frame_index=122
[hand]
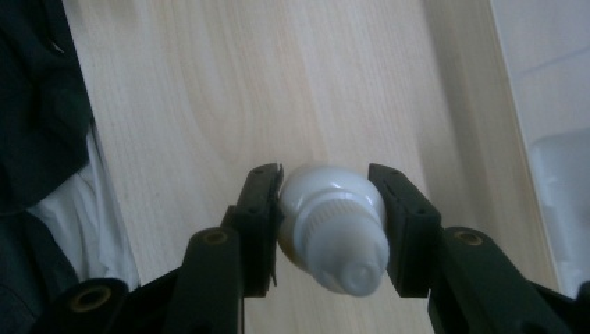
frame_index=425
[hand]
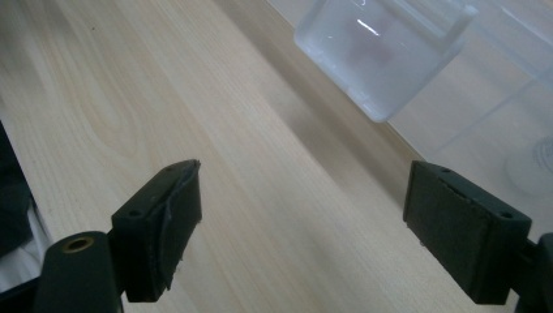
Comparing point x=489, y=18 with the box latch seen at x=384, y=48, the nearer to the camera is the box latch seen at x=384, y=48.
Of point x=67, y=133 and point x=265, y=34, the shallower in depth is point x=67, y=133.
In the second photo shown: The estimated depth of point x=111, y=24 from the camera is 22.3 cm.
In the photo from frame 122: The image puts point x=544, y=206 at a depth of 10.8 cm.
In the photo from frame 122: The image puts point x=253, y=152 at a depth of 15.6 cm.
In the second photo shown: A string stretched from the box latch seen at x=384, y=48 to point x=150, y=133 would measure 15.0 cm.
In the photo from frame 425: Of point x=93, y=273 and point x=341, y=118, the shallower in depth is point x=93, y=273.
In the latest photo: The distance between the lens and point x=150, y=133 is 19.0 cm.
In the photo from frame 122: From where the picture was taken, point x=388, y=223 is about 8.4 cm away.
